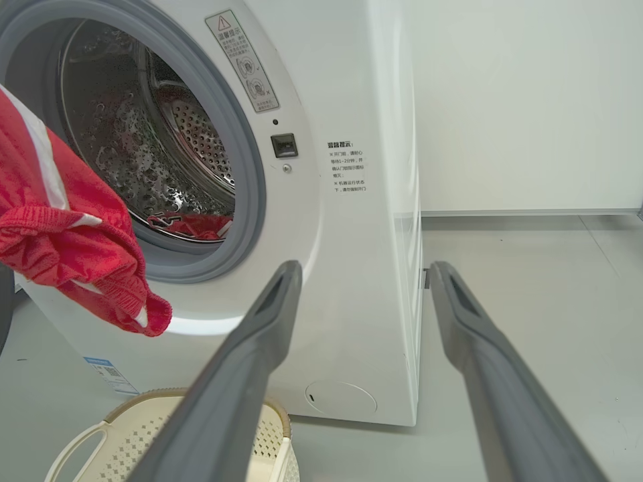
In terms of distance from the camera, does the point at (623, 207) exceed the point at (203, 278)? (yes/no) yes
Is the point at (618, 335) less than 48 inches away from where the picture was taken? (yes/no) yes
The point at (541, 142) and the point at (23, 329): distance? The straight-line distance between the point at (541, 142) and the point at (23, 329) is 56.0 inches.
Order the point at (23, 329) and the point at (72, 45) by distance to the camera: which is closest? Checking the point at (23, 329) against the point at (72, 45), the one with less depth is the point at (72, 45).
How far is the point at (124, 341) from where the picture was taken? The estimated depth of the point at (124, 341) from the camera is 20.2 inches.
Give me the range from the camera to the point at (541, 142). In camera coordinates, the point at (541, 142) has a depth of 28.0 inches.
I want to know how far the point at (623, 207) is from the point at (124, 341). A straight line from the point at (623, 207) to the point at (124, 341) would be 42.9 inches long.
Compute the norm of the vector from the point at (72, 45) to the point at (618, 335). From the point at (72, 45) to the point at (618, 335) it is 36.3 inches.
